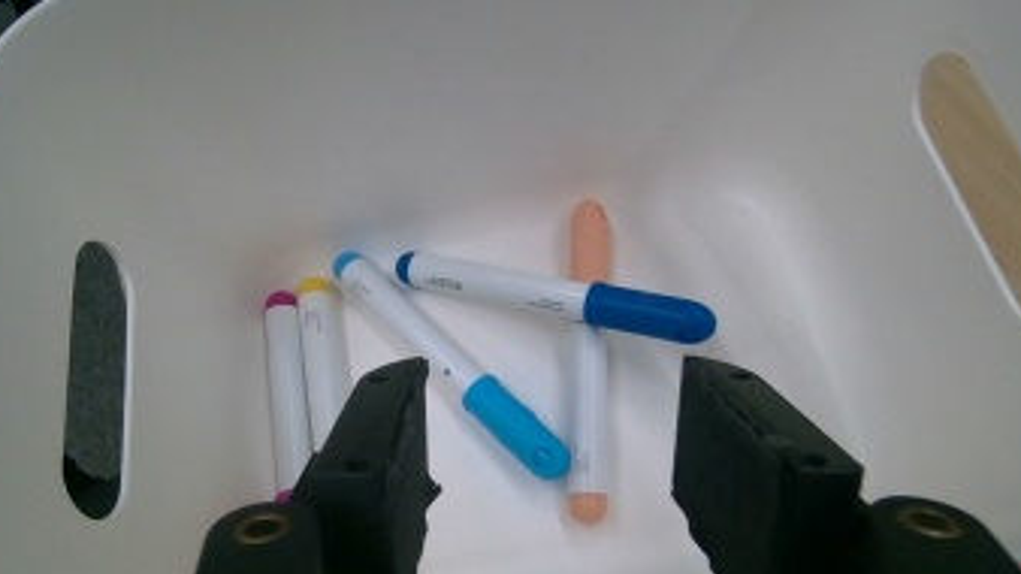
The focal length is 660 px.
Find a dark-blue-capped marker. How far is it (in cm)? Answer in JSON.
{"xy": [629, 309], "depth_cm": 23.7}
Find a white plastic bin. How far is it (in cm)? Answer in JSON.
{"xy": [234, 137], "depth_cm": 22.4}
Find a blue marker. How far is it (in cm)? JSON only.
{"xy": [490, 403], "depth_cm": 25.0}
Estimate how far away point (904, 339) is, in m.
0.219
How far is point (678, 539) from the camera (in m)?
0.244
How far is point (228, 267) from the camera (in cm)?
26.1
